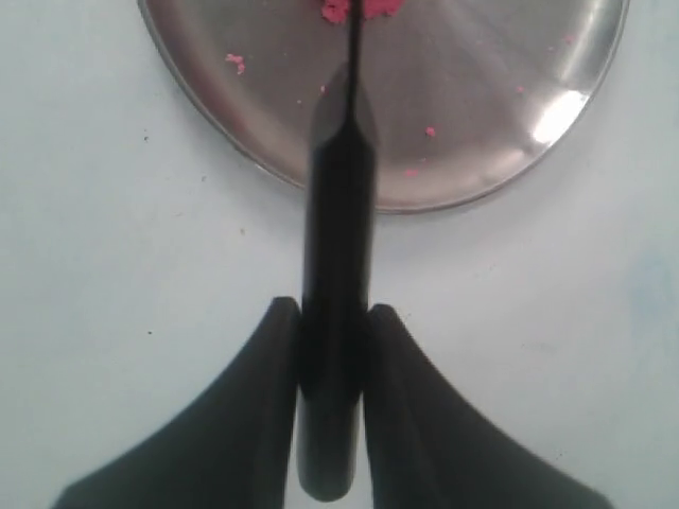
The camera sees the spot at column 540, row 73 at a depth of 0.279 m.
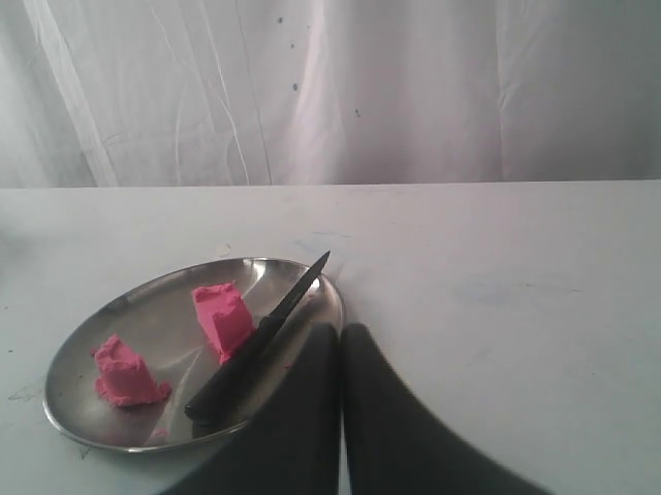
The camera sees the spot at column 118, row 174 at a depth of 0.960 m.
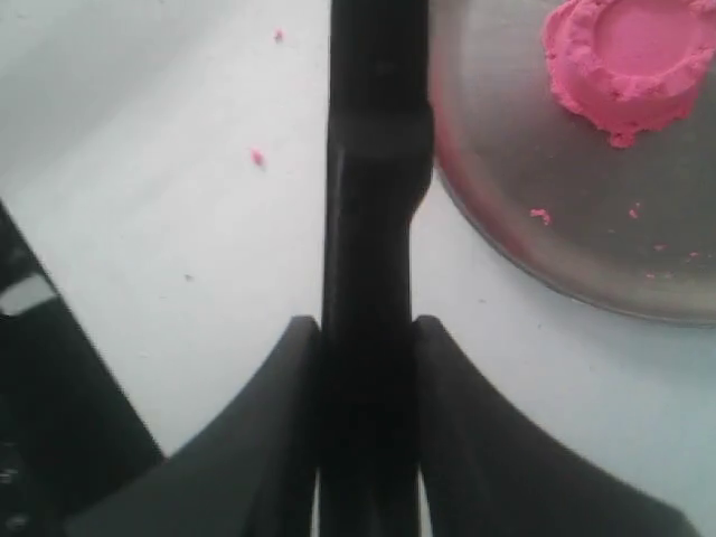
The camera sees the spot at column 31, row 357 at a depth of 0.329 m.
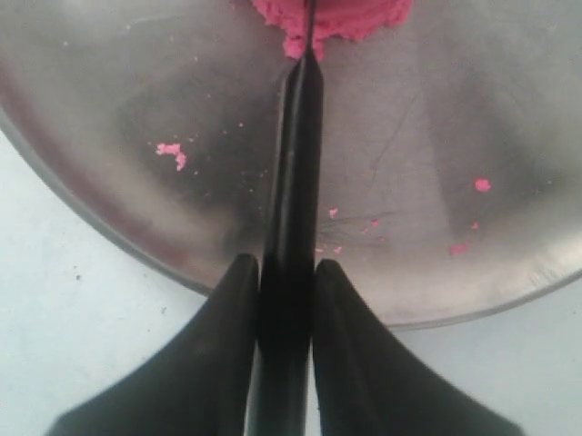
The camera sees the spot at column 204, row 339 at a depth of 0.077 m.
